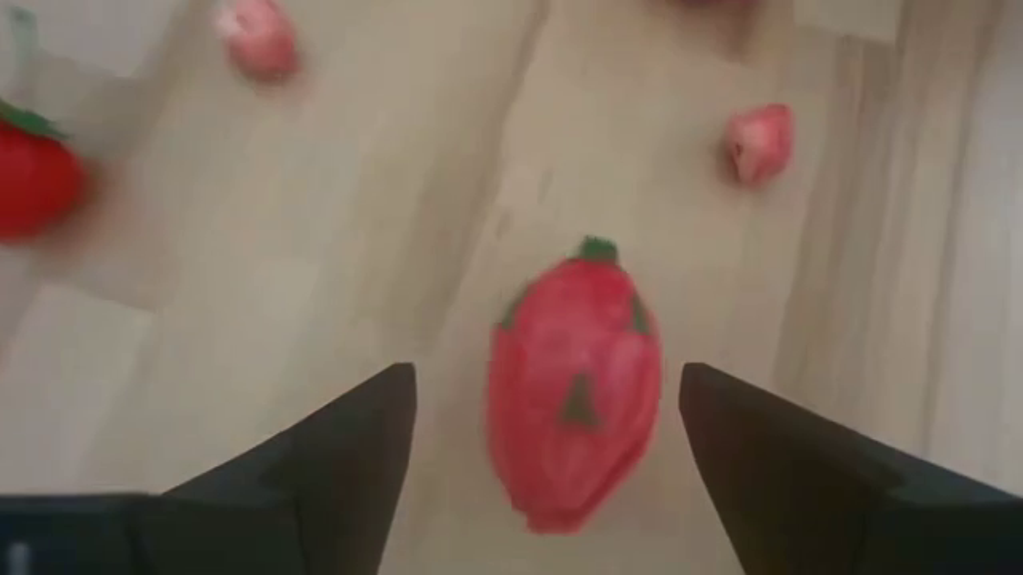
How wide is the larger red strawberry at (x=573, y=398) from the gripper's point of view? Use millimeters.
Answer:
About 43 mm.
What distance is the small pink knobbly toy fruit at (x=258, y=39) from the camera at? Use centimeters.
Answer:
About 18 cm.
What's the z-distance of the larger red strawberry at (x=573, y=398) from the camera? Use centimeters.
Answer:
About 12 cm.
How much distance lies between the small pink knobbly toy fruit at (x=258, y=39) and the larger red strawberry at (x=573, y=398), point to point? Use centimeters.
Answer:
About 16 cm.
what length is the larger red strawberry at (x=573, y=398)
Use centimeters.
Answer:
About 7 cm.
